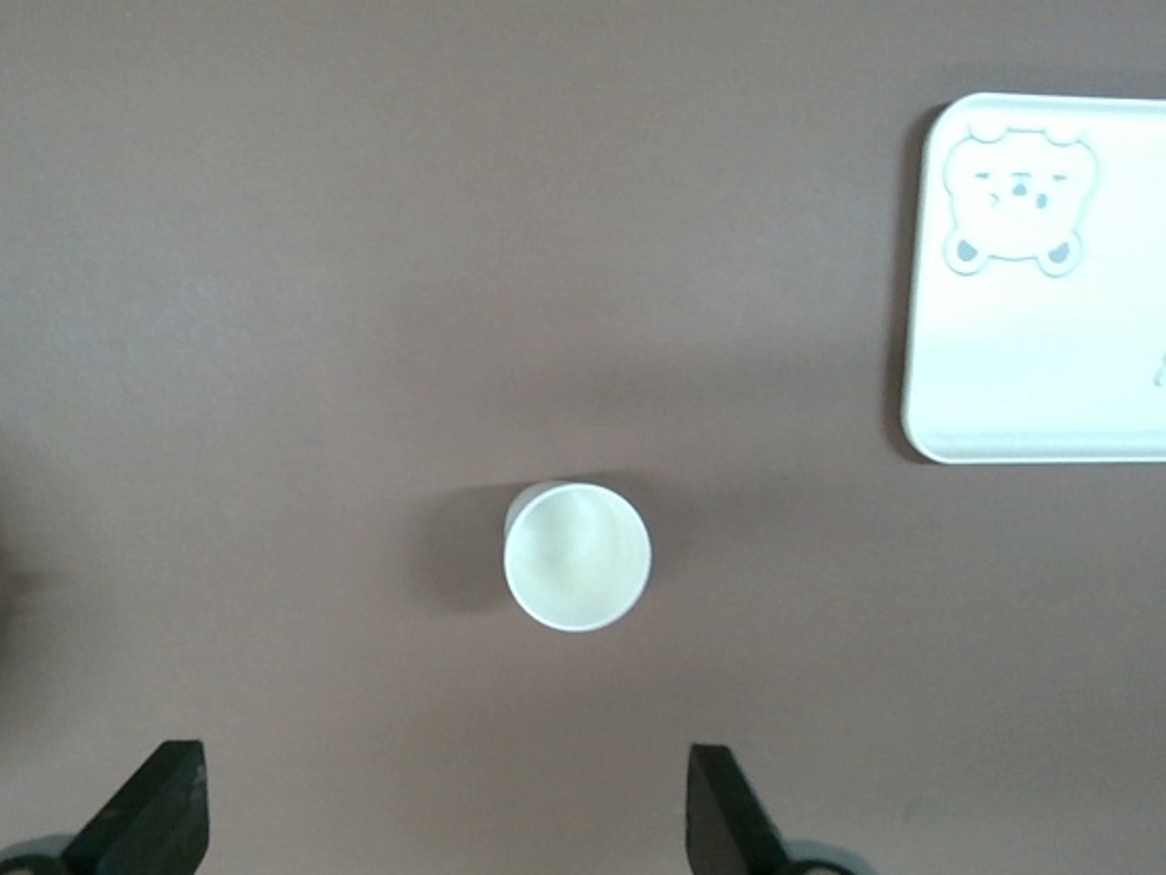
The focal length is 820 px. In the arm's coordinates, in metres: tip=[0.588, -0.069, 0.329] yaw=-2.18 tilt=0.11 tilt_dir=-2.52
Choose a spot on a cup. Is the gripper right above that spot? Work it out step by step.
Cup: pixel (578, 542)
Where the gripper would land: (425, 514)
Gap right in the image ≈ 0.093 m
Gap up in the image ≈ -0.019 m
Image right, in the arm's axes = (cos(yaw), sin(yaw)) = (cos(-2.18), sin(-2.18)) = (-0.572, -0.820)
Image up, in the arm's axes = (-sin(yaw), cos(yaw)) = (0.820, -0.572)
Move = gap right · image right + gap up · image up = 0.093 · (-0.572, -0.820) + (-0.019) · (0.820, -0.572) = (-0.069, -0.065) m
Target = tip + move = (0.588, -0.069) + (-0.069, -0.065) = (0.519, -0.134) m
Length of the move = √((-0.069)² + (-0.065)²) = 0.095 m
Lined up (within 0.02 m)? 0.095 ≥ 0.02, so no
